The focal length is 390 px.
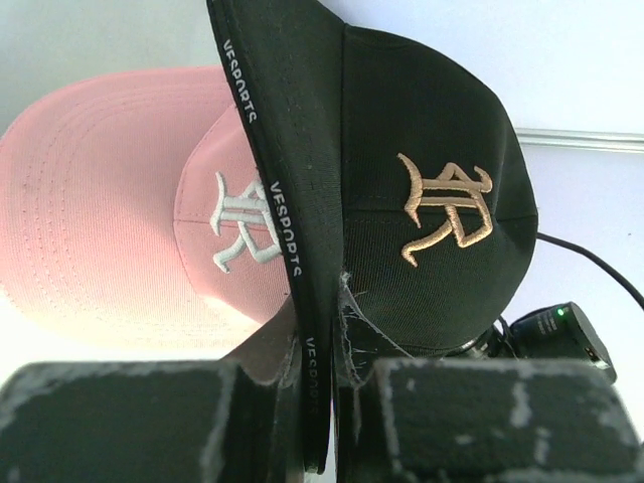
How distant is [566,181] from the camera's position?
0.833m

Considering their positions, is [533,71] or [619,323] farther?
[619,323]

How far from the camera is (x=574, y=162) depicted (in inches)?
32.81

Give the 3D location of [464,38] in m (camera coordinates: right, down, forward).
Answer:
(0.217, -0.317, 0.605)

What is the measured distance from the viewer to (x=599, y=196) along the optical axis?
81.0 centimetres

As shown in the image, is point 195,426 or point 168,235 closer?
point 195,426

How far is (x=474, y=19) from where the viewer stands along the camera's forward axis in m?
0.562

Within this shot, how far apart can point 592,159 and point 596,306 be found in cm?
30.9

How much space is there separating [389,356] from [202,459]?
0.053m

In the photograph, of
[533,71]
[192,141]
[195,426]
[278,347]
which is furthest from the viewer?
[533,71]

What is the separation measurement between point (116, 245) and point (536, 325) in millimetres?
330

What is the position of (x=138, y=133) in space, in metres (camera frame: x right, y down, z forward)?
(-0.074, -0.043, 0.154)

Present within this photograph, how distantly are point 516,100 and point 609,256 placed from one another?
37.0cm

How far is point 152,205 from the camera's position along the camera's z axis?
0.157m

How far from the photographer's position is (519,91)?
718 mm

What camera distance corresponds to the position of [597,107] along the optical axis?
721 mm

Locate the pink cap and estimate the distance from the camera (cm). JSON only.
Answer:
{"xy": [102, 201], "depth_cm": 15.1}

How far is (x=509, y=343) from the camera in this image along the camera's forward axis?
0.347 meters

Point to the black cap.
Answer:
(423,201)
